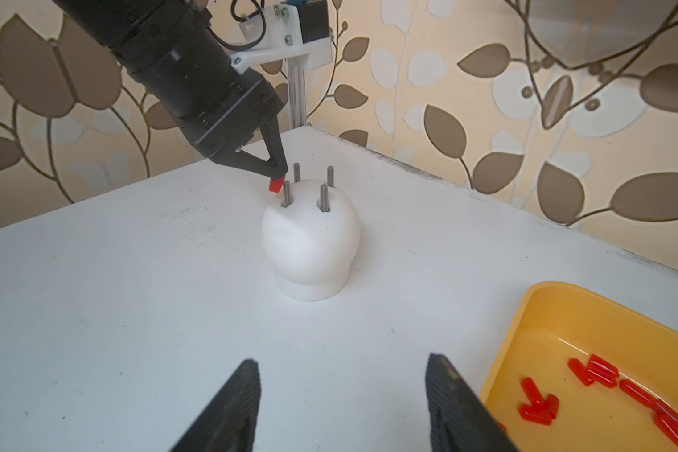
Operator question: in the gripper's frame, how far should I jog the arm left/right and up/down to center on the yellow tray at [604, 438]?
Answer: 22.0 cm right, 18.7 cm down
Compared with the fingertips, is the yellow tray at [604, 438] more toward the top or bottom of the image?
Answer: bottom
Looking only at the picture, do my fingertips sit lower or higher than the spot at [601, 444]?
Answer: higher
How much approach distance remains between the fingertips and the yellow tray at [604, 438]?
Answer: 8.2 cm
